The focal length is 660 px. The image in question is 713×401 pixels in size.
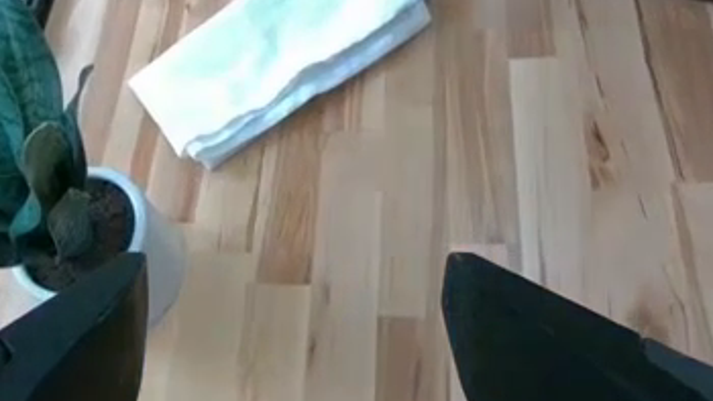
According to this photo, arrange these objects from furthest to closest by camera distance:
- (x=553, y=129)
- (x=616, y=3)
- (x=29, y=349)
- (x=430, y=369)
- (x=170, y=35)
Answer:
(x=170, y=35) > (x=616, y=3) > (x=553, y=129) > (x=430, y=369) > (x=29, y=349)

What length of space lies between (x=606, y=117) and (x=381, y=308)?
19.7 centimetres

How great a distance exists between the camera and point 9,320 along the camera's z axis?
1.519 ft

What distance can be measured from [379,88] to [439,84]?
43 mm

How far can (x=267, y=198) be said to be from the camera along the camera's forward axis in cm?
47.8

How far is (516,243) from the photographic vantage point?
44.2 cm

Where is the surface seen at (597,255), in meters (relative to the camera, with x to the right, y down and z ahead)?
(0.144, 0.033, 0.432)

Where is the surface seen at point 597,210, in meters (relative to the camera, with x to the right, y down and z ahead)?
(0.148, 0.006, 0.442)

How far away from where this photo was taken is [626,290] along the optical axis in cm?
42.2

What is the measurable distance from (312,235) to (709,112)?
267 mm

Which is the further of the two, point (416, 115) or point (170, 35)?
point (170, 35)

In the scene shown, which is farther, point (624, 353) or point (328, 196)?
point (328, 196)

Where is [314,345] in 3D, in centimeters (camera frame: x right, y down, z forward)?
(-2.8, 9.3, 43.0)

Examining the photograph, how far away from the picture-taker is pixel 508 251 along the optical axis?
440 millimetres

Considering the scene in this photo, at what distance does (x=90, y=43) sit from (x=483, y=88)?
1.139ft

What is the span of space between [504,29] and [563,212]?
152 mm

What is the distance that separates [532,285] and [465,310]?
1.1cm

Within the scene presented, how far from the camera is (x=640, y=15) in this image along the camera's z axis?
0.499 m

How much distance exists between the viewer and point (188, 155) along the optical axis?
0.486 metres

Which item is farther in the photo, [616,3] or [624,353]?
[616,3]

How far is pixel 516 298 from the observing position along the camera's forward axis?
92 mm

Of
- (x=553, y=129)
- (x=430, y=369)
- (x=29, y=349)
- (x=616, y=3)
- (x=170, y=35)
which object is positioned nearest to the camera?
(x=29, y=349)

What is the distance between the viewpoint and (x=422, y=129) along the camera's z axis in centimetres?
48.4
